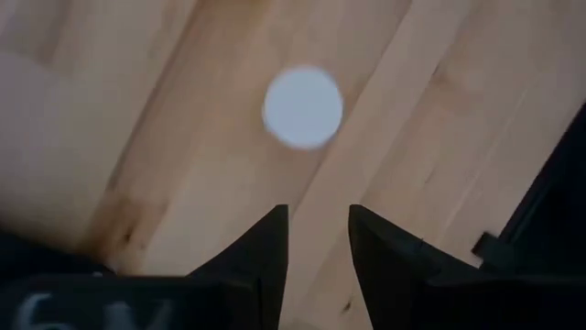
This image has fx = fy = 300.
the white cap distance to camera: 6.8 in
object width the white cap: 1.8 in
